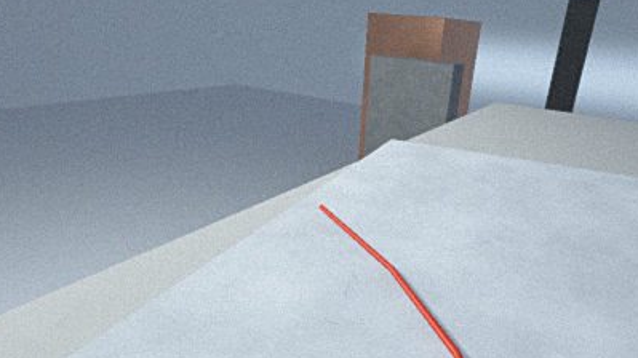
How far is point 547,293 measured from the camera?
0.224 m

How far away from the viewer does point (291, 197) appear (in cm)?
34.8

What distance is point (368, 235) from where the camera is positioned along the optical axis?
285 mm

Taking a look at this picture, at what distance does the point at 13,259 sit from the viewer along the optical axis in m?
1.768

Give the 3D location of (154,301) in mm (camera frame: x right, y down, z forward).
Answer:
(-75, 57, 214)

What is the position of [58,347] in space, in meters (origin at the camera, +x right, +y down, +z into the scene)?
(-0.102, 0.067, 0.186)

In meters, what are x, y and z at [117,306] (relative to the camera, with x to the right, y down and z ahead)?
(-0.090, 0.058, 0.213)

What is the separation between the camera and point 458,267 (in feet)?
0.814

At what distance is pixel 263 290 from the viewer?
0.735ft

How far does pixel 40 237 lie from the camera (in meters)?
1.943

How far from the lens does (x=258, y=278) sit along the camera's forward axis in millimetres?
234

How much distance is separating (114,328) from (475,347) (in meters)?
0.152

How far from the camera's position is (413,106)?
2.195 meters
